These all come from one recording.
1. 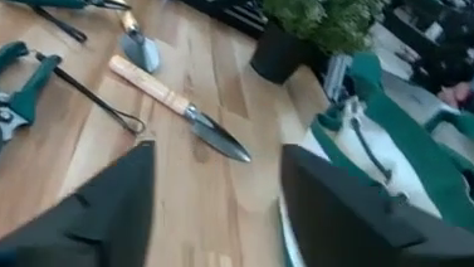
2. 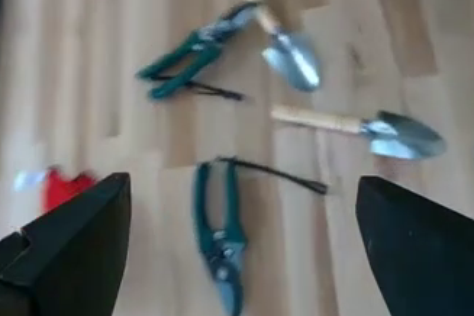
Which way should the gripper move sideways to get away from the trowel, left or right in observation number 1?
right
